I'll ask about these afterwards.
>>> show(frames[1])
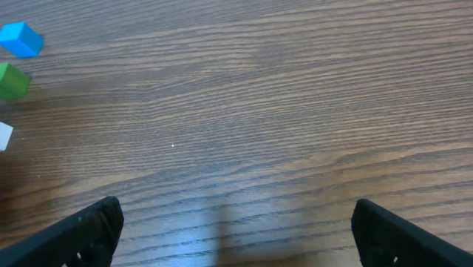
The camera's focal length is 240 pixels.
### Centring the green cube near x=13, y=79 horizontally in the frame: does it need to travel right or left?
Right.

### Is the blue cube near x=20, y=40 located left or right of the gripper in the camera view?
Left.

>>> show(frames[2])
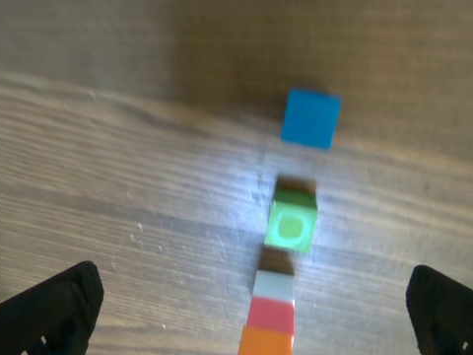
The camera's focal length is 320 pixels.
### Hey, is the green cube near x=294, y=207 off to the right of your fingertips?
Yes.

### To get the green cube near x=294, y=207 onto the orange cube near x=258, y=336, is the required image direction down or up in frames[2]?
Down.

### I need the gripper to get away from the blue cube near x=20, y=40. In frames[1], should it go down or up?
Down.

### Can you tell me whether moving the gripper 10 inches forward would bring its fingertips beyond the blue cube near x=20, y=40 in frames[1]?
Yes.

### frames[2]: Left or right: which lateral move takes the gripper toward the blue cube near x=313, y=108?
Right.

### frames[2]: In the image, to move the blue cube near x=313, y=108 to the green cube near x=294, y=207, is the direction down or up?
Down.

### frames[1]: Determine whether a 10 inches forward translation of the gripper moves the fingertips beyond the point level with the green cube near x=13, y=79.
Yes.

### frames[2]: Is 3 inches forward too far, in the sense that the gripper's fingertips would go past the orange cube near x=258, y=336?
Yes.

